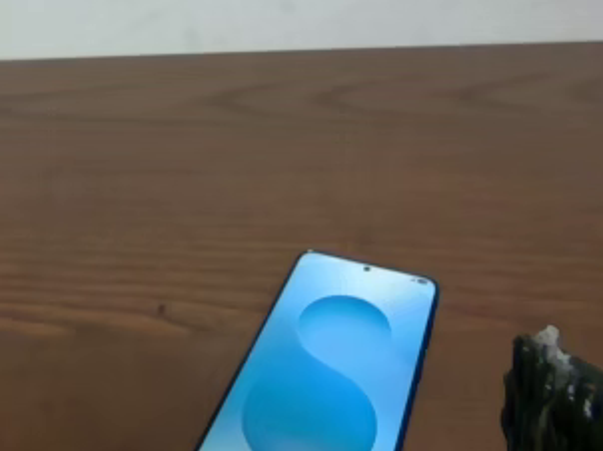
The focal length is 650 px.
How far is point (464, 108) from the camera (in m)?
0.50
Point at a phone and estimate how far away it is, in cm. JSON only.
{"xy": [298, 446], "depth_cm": 25.6}
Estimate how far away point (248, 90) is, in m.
0.55
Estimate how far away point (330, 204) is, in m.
0.41
